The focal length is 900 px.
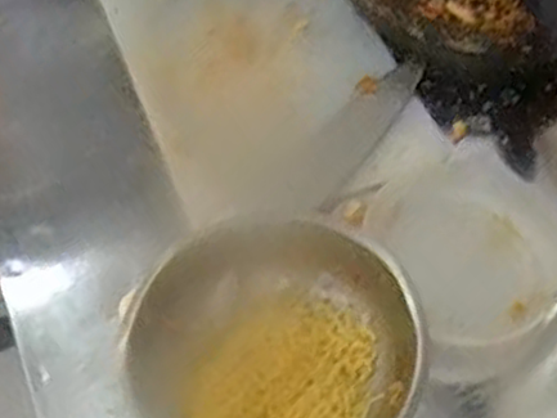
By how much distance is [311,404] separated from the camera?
629mm

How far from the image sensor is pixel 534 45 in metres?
0.775

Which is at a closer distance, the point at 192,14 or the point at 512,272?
the point at 512,272

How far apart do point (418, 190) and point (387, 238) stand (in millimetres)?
58

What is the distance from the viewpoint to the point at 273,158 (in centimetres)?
76.7

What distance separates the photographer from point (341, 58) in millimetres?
811

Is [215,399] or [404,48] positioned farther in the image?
[404,48]

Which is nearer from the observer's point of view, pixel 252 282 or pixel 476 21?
pixel 252 282

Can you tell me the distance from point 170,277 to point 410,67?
0.297m

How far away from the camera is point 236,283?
65.6cm

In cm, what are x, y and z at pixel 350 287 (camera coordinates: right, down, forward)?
(5.4, 5.8, 66.6)

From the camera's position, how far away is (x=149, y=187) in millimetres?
756

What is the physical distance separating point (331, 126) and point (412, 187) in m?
0.097

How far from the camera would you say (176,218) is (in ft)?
2.414

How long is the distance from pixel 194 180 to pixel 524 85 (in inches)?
11.96

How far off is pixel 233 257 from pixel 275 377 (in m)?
0.092

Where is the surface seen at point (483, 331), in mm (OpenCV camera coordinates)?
(156, 93, 679)

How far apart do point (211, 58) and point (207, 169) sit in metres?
0.120

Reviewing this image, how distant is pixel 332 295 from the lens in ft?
2.177

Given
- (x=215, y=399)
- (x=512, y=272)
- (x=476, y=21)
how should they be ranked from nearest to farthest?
1. (x=215, y=399)
2. (x=512, y=272)
3. (x=476, y=21)

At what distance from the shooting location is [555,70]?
0.794 metres

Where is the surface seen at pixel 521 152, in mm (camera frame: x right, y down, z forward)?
(226, -53, 828)

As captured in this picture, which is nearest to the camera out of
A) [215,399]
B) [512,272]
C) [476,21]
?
[215,399]
